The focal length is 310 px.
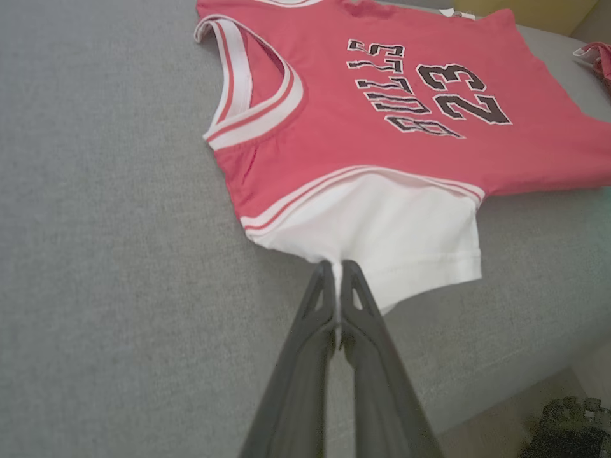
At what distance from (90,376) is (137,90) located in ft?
0.65

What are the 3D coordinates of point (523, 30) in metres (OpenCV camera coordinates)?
(0.361, -0.331, 0.483)

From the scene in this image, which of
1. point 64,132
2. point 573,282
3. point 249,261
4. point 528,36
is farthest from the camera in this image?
point 528,36

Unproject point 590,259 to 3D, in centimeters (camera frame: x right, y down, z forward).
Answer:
(26.4, 2.7, 25.7)

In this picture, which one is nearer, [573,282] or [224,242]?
[224,242]

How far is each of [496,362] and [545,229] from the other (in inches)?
5.22

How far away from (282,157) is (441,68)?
0.752 ft

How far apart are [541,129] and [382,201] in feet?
0.83

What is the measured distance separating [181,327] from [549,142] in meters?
0.35

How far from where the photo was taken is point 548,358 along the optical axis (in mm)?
217

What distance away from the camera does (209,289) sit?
0.597 ft

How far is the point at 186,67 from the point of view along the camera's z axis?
265 millimetres

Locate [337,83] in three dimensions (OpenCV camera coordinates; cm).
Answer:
(2.9, -12.9, 27.7)

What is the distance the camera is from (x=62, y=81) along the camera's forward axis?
241 millimetres

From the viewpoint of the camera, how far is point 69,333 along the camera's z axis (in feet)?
0.53

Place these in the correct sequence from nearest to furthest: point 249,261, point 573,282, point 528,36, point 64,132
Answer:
point 249,261
point 64,132
point 573,282
point 528,36

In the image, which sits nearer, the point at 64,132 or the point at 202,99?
the point at 64,132

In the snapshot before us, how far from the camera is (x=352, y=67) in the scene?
0.967 ft

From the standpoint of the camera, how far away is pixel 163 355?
0.540 ft

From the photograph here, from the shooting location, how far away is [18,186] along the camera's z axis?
193 millimetres

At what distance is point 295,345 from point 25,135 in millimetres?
242

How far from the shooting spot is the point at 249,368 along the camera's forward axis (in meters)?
0.17
